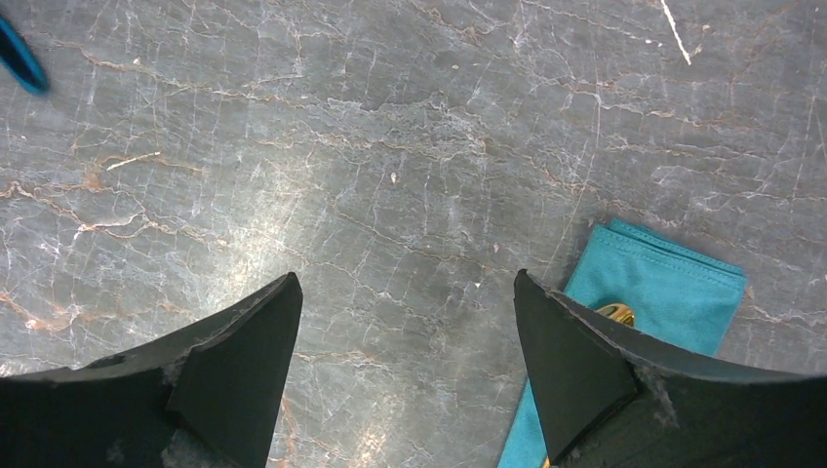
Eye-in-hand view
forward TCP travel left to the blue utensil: 0.15 m
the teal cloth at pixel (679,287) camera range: 0.23 m
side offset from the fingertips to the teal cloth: right: 0.15 m
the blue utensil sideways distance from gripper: left: 0.22 m
